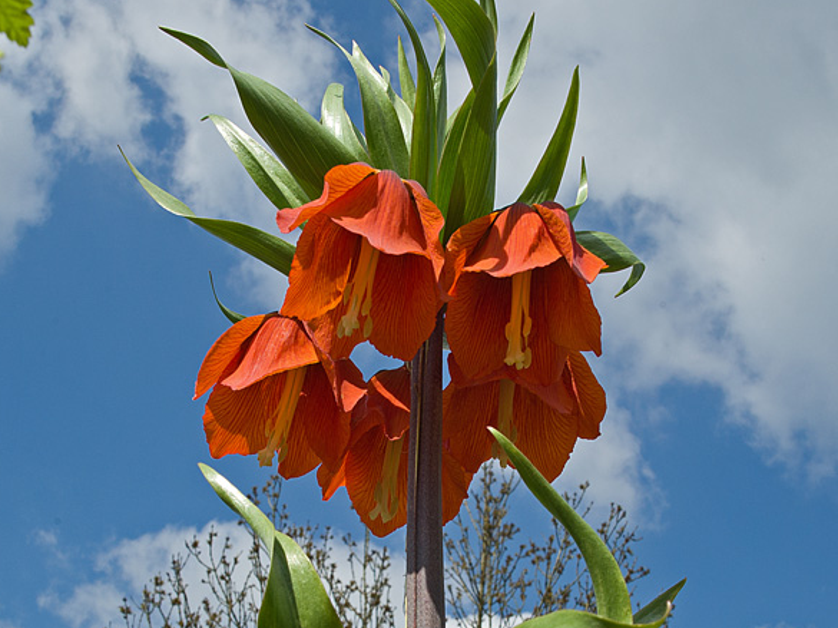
Width-wise, the orange bell-shaped flower located at (x=367, y=261) comes in at 1.9 in.
The physical width of the flower cluster located at (x=396, y=313) comes out to 5.0 in.
As the crow flies, the thick flower stem located at (x=424, y=542) to the flower cluster located at (x=396, y=313) is 2.9 in.
